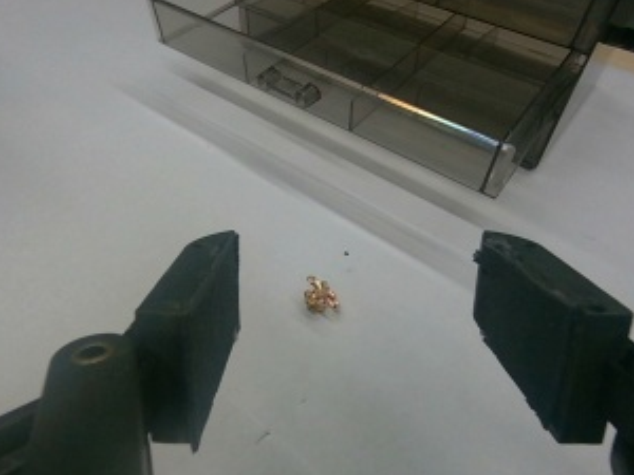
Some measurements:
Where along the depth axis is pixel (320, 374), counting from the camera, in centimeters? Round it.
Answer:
18 centimeters
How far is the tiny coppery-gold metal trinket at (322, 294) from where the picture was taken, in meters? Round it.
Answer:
0.20 meters
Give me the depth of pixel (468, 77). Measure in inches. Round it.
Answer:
10 inches
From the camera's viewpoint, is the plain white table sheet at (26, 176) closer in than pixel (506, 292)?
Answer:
No
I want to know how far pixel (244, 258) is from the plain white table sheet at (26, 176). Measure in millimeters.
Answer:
135 millimeters
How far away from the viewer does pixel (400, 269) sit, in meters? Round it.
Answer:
0.22 meters
